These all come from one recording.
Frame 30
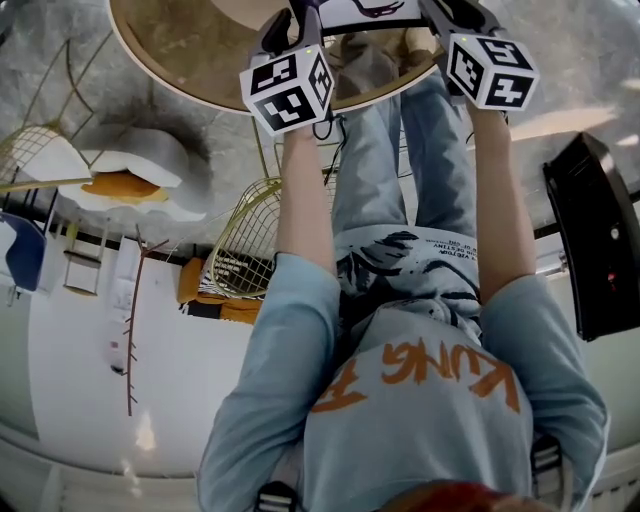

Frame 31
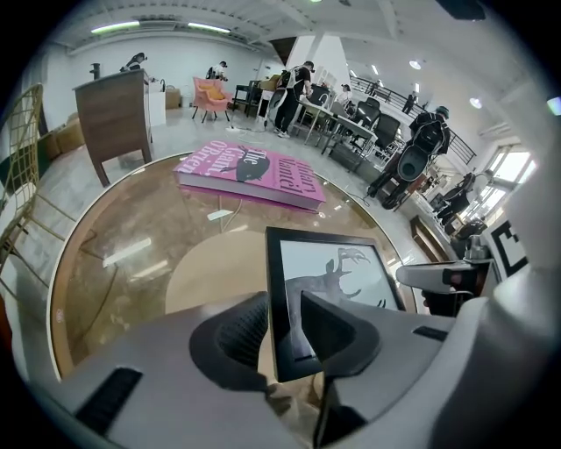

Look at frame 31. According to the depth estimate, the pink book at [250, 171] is 0.2 meters from the camera.
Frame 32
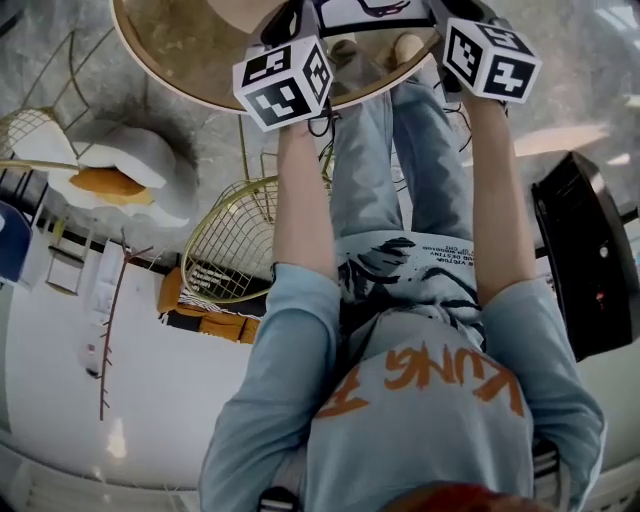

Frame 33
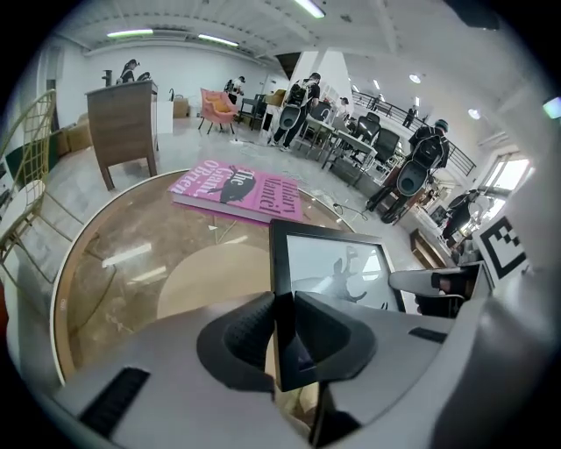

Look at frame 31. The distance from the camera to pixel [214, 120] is 2.1 meters.
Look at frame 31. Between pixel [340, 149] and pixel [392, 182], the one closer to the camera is pixel [392, 182].
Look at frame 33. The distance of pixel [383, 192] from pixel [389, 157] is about 1.1 meters.
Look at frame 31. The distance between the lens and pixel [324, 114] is 2.1 meters.
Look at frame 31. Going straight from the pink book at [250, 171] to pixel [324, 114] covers 2.9 meters.
